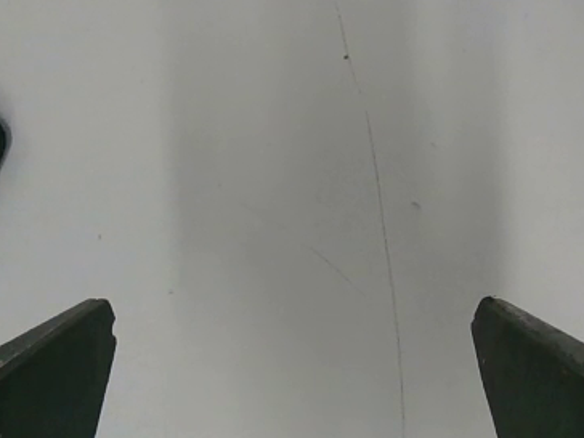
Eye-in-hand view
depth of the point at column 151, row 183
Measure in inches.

13.1

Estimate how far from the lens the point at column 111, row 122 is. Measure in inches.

13.5

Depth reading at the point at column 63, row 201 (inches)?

13.9

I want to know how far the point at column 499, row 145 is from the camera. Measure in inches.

10.7

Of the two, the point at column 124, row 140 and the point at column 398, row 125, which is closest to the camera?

point at column 398, row 125

